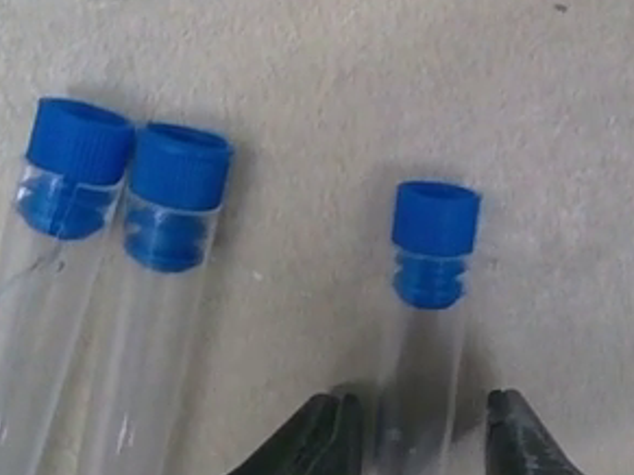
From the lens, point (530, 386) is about 15.2 centimeters away.
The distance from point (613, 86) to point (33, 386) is 9.8 centimeters.
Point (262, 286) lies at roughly 14.6 centimeters from the camera.
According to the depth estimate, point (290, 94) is 13.8 centimeters from the camera.
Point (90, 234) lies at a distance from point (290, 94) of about 3.4 centimeters.
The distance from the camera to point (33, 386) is 14.7 centimeters.
